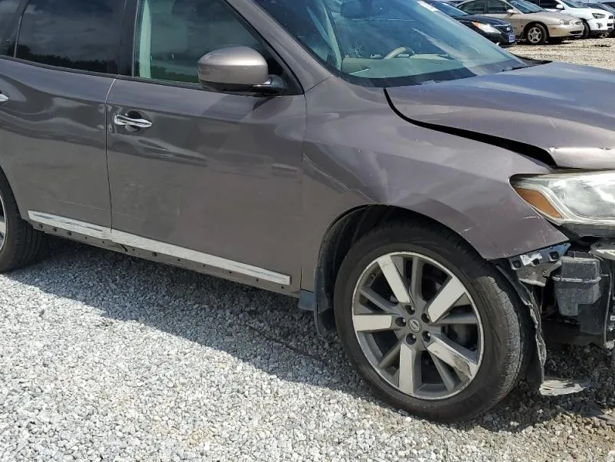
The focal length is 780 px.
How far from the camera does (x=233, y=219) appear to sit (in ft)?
12.0

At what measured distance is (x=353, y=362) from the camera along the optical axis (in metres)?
3.48

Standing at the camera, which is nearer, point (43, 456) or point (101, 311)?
point (43, 456)

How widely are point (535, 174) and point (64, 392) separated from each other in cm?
230

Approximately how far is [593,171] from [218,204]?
1.72m

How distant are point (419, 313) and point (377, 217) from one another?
45cm

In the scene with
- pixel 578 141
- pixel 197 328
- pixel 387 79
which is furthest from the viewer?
pixel 197 328

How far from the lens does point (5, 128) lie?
4.65m

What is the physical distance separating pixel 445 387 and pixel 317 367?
2.51 ft

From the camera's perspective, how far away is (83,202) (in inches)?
171

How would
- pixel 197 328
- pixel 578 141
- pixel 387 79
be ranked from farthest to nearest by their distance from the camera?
pixel 197 328, pixel 387 79, pixel 578 141

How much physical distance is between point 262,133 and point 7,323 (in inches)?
76.3

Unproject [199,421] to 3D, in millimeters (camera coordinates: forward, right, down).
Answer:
(3353, -456, 807)

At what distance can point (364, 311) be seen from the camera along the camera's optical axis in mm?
3369

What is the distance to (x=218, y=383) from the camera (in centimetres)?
367

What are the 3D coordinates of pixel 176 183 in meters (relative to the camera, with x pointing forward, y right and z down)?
(3.84, -0.64, -0.23)

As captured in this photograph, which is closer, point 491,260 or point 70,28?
point 491,260

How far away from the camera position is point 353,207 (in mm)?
3221

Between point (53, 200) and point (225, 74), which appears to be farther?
point (53, 200)

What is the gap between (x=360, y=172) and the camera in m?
3.17

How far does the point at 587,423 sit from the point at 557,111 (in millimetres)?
1319

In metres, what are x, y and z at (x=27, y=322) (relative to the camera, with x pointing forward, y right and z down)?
(4.37, -1.55, 0.50)

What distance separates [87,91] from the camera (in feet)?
13.7
